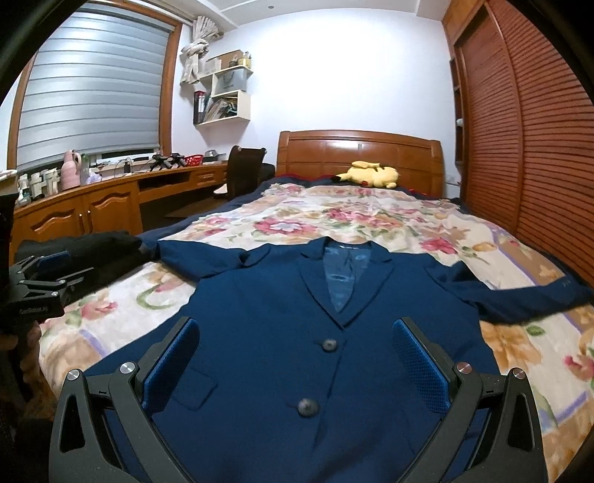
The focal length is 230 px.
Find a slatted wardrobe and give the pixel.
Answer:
(538, 130)

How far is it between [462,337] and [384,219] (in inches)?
27.43

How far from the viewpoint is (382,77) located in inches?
56.68

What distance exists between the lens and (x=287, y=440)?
0.434 feet

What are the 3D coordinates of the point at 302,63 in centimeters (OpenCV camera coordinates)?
(5.9, -174.3, 157.2)

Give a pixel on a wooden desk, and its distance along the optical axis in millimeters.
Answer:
(111, 197), 897 millimeters

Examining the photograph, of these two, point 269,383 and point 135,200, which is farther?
point 135,200

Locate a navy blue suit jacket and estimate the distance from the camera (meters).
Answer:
(267, 327), 0.284 meters

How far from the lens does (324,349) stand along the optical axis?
0.242 metres

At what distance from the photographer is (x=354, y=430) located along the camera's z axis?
0.454ft

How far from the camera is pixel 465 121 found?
1064 millimetres

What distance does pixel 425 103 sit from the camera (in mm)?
1411

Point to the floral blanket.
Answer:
(353,219)

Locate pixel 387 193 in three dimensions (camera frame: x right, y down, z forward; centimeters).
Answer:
(60.1, -39.8, 140.2)

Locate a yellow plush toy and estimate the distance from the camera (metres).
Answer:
(371, 175), 1.520 metres

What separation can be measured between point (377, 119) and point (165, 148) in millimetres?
1825

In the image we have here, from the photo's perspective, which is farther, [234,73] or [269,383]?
[234,73]

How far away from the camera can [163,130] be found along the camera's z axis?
1530mm

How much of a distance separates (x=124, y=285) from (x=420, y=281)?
0.584 m

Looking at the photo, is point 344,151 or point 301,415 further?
point 344,151

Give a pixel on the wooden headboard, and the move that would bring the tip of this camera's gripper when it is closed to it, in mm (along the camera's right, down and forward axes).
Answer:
(360, 152), offset (517, -847, 1545)

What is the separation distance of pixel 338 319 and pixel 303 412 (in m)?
0.160

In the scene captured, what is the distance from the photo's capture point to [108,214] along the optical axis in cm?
88.6
